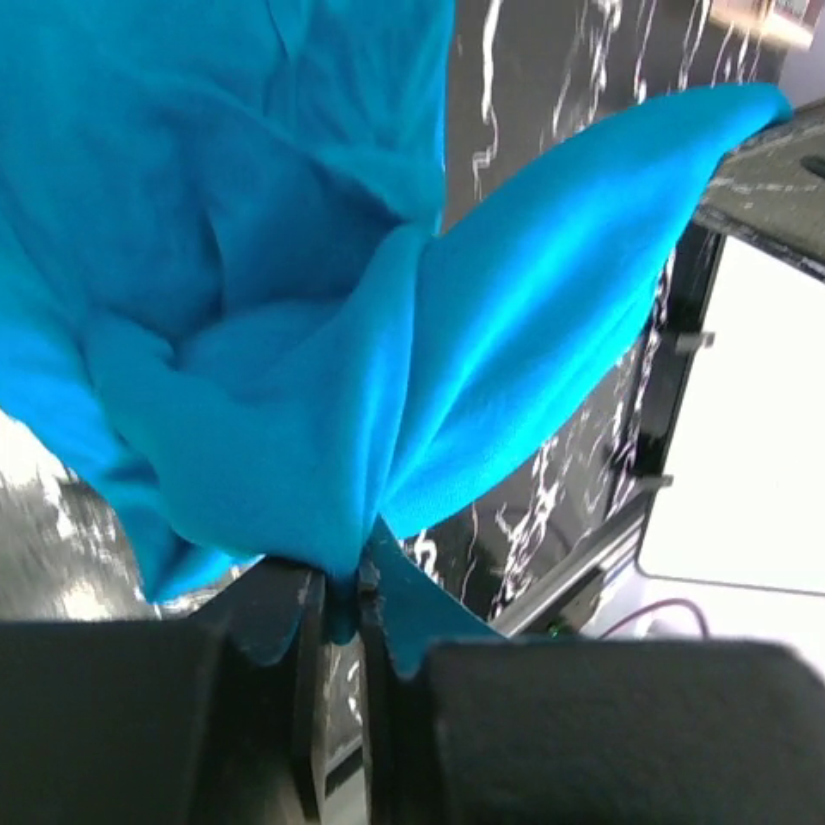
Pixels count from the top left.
Do you know how far the fingertips are from the teal cloth located at column 155, row 213? Answer in centimeters. A rough figure will do.
12 centimetres

